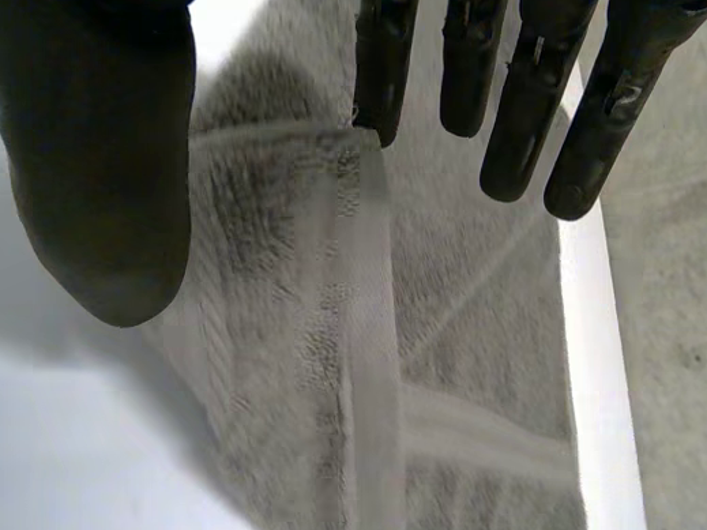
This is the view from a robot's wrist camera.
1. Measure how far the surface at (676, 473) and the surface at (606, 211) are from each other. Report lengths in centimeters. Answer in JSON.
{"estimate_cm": 31.8}
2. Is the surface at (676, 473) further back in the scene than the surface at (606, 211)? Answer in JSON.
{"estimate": false}
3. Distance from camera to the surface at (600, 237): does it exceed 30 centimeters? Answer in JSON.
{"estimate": true}
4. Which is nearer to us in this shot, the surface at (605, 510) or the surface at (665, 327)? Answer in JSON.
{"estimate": "surface at (605, 510)"}
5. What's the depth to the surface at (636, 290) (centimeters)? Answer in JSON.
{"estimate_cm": 63.2}
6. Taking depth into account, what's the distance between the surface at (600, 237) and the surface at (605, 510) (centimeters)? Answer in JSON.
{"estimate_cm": 31.2}
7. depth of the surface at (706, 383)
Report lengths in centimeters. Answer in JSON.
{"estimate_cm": 56.8}
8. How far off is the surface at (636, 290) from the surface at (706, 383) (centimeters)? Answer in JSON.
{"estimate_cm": 12.7}
